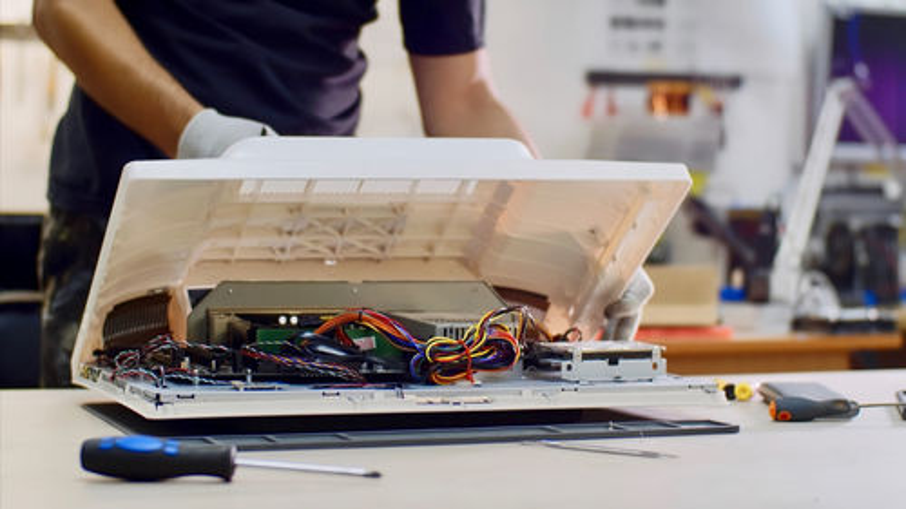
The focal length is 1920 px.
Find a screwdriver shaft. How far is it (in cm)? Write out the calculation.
Position in the image: (305, 468)
Edge pixels: (236, 460), (379, 473)
Span in the image = √((379 - 236)² + (473 - 460)²) = 144 px
Real span ≈ 9.8 cm
Depth = focal length × real span / span in the image = 1920 × 9.8 / 144 = 130.7 cm
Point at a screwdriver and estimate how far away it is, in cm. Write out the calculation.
Position in the image: (180, 460)
Edge pixels: (82, 453), (379, 475)
Span in the image = √((379 - 82)² + (475 - 453)²) = 298 px
Real span ≈ 20.1 cm
Depth = focal length × real span / span in the image = 1920 × 20.1 / 298 = 129.5 cm
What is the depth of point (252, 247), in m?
1.721
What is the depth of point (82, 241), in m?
2.239
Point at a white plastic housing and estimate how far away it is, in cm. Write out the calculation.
Position in the image: (383, 225)
Edge pixels: (106, 236), (671, 214)
Span in the image = √((671 - 106)² + (236 - 214)²) = 565 px
Real span ≈ 49.4 cm
Depth = focal length × real span / span in the image = 1920 × 49.4 / 565 = 167.9 cm
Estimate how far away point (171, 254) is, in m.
1.655
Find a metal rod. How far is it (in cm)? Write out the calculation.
Position in the image: (604, 450)
Edge pixels: (526, 442), (674, 457)
Span in the image = √((674 - 526)² + (457 - 442)²) = 149 px
Real span ≈ 11.1 cm
Depth = focal length × real span / span in the image = 1920 × 11.1 / 149 = 143.0 cm
